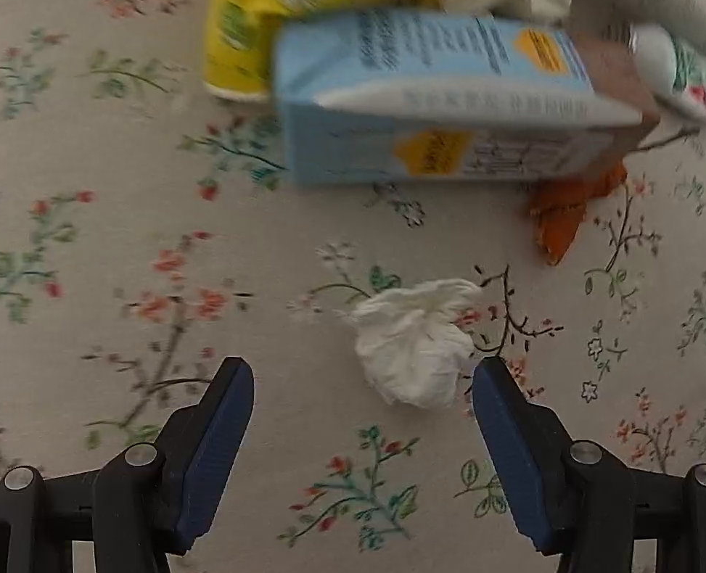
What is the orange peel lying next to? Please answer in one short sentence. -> The orange peel is next to the light blue carton.
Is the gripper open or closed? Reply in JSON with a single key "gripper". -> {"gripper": "open"}
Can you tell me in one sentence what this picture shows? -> A black two-fingered gripper reaches toward a crumpled white tissue on a floral-patterned surface, with a light blue carton, a piece of orange peel and other packaging nearby.
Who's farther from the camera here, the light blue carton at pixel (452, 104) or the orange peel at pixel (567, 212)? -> orange peel
